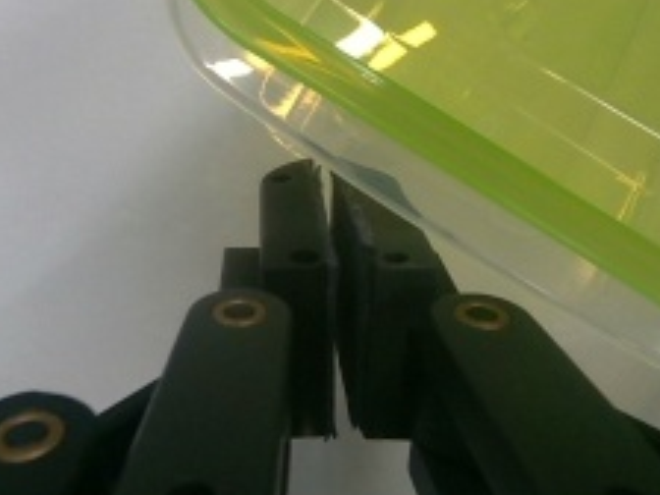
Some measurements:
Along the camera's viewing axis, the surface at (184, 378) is 7 centimeters out.
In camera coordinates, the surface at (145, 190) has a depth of 12 centimeters.
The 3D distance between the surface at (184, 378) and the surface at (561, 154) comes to 10 centimeters.
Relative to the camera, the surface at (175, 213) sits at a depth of 12 centimeters.
